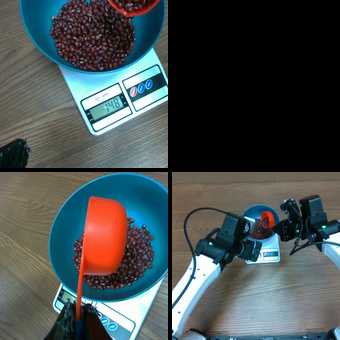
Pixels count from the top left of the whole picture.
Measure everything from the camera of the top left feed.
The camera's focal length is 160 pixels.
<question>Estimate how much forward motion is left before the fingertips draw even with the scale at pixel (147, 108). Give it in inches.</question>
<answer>6.2</answer>
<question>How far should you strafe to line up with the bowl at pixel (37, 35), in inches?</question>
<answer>left 3.3</answer>
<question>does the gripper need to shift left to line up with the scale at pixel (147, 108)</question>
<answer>No.</answer>
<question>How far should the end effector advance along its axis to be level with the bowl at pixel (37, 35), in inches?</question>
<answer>5.2</answer>
